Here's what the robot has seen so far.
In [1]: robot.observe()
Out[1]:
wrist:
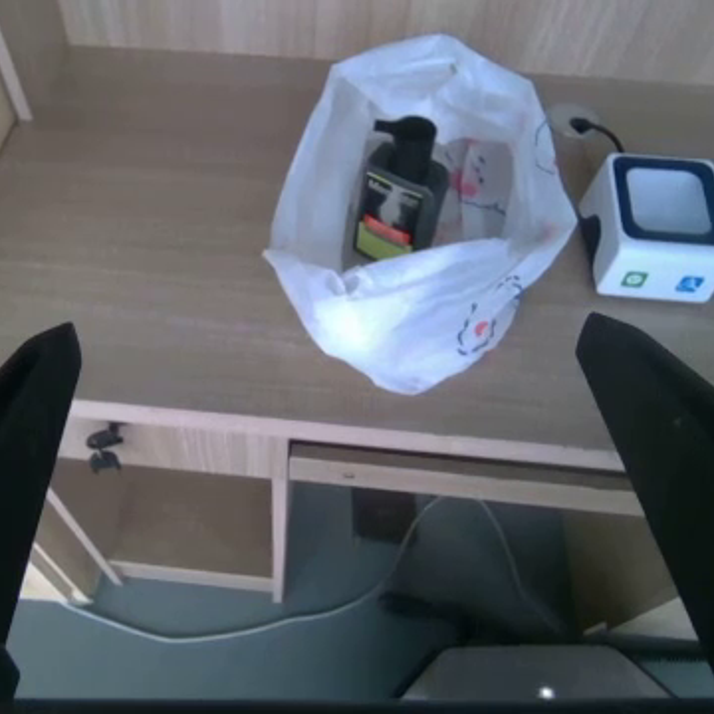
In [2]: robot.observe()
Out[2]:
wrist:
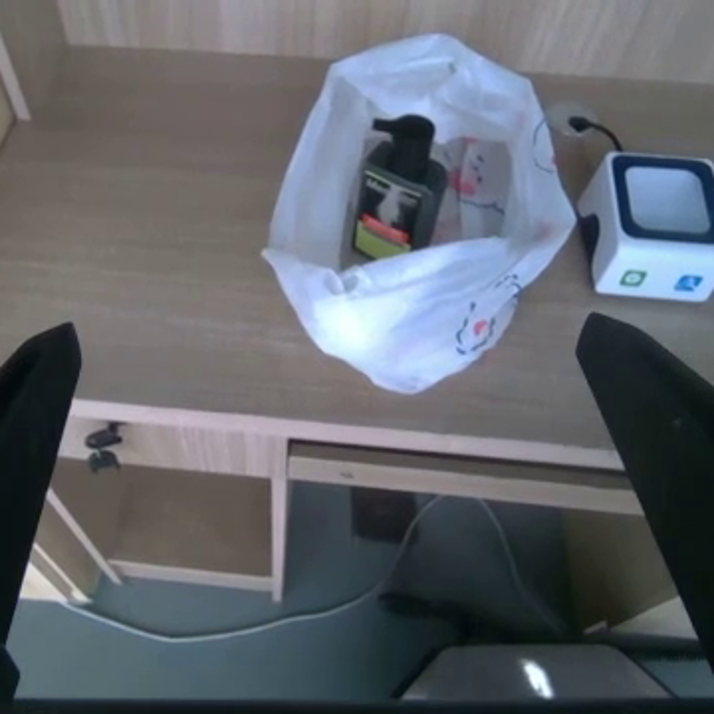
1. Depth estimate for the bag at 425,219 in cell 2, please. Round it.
The estimated depth of the bag at 425,219 in cell 2 from the camera is 20 inches.
